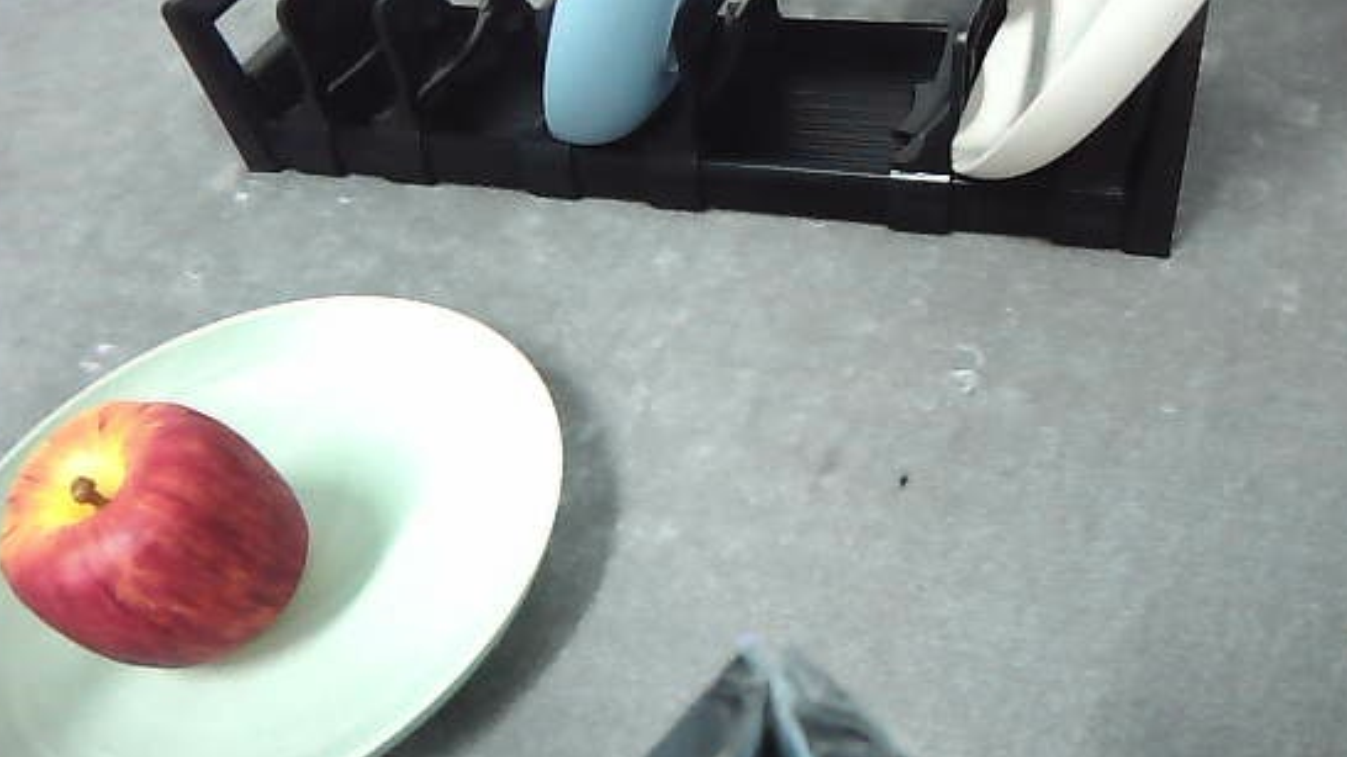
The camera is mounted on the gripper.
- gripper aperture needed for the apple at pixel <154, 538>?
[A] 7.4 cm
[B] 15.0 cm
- [A] 7.4 cm
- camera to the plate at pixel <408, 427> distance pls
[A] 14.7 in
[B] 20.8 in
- [A] 14.7 in
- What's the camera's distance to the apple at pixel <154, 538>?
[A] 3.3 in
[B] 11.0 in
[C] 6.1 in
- [B] 11.0 in
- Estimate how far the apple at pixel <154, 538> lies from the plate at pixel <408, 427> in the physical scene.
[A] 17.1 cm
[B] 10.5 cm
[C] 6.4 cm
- [B] 10.5 cm
